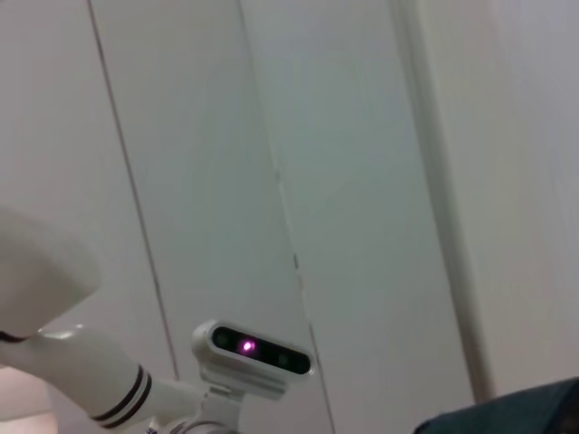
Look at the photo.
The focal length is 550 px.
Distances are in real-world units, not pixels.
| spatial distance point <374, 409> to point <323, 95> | 0.76 meters. |
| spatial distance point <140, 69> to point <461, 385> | 1.05 meters. |
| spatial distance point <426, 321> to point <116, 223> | 0.76 meters. |
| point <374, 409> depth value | 1.33 meters. |
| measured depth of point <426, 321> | 1.31 meters. |
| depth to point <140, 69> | 1.25 meters. |
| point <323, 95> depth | 1.29 meters. |
